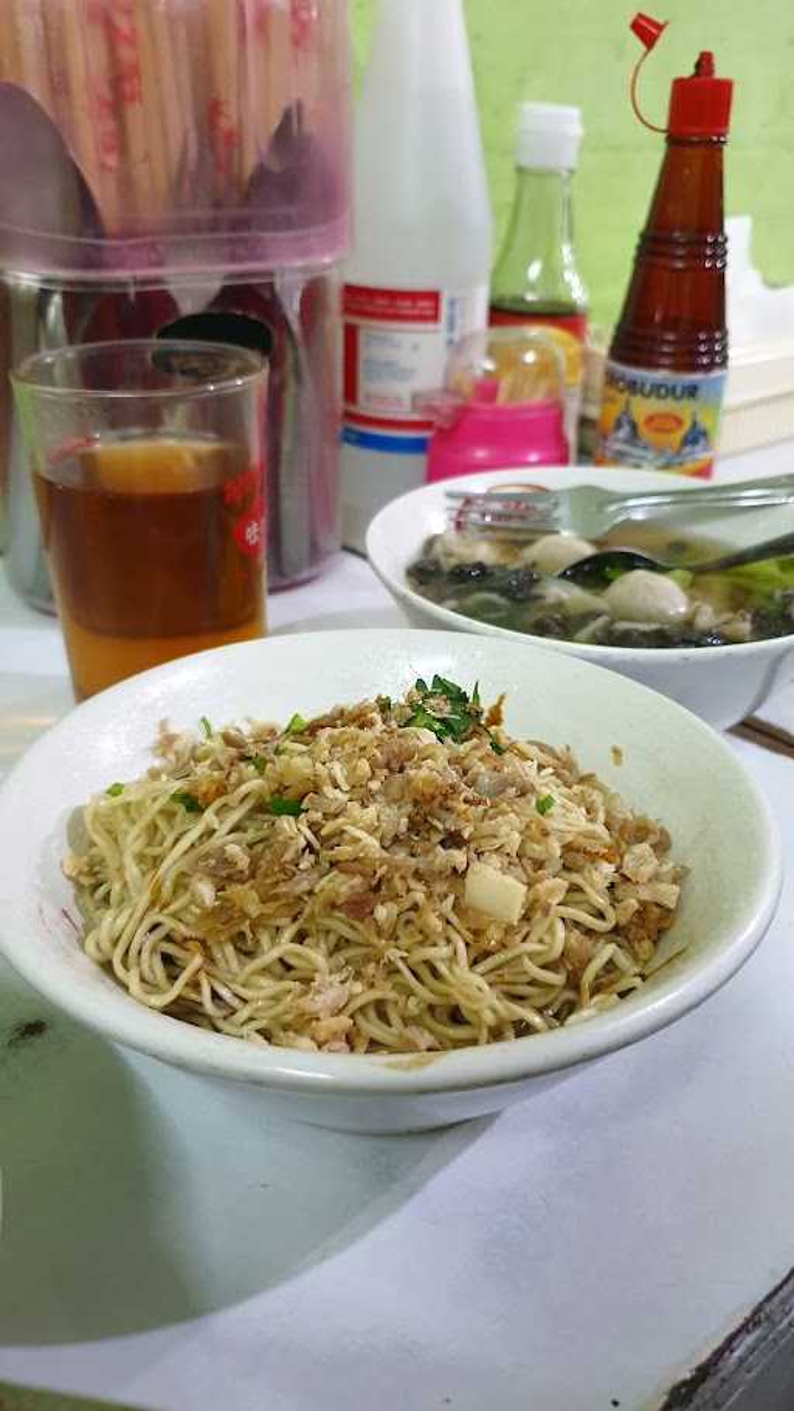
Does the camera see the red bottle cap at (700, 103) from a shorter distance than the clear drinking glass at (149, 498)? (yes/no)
No.
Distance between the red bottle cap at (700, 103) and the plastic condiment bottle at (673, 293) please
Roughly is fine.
8 cm.
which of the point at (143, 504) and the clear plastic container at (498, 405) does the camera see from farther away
The clear plastic container at (498, 405).
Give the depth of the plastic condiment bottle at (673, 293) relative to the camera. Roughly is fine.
67 cm.
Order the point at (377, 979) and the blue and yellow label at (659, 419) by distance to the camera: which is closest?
The point at (377, 979).
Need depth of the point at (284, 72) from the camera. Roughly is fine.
58 cm.
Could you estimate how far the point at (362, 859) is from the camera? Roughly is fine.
43 cm.
